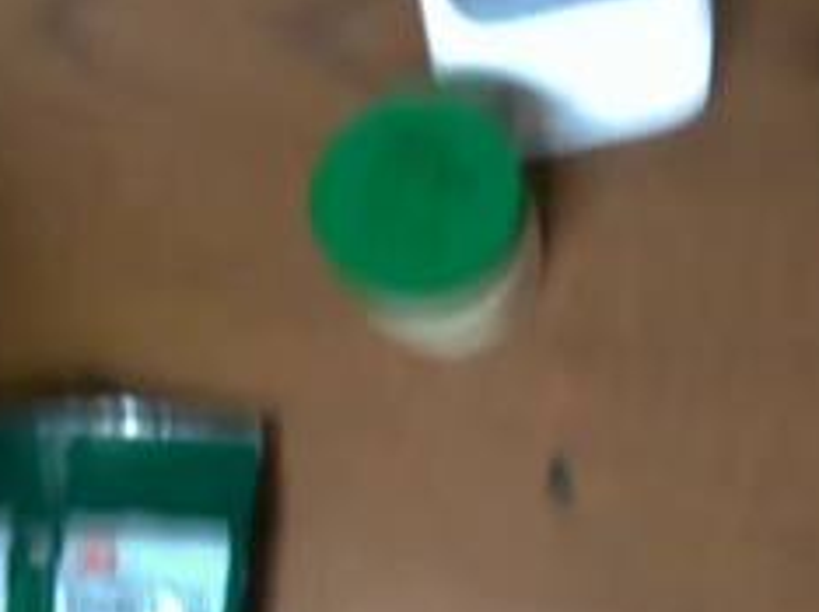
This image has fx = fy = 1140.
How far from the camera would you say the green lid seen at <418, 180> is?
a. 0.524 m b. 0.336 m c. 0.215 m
b
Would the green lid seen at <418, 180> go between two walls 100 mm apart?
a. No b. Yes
b
